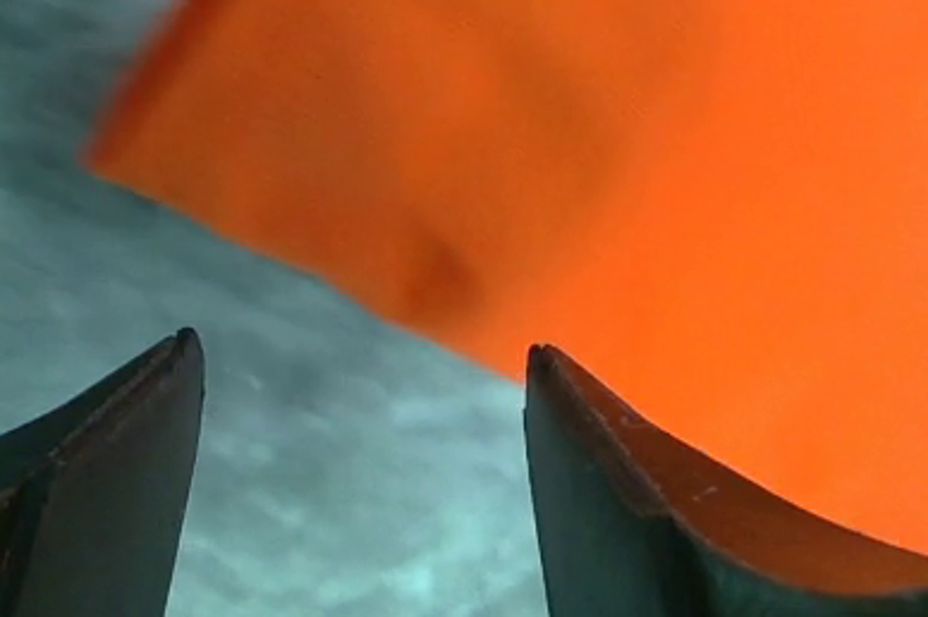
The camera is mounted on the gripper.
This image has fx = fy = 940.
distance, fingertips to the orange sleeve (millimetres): 85
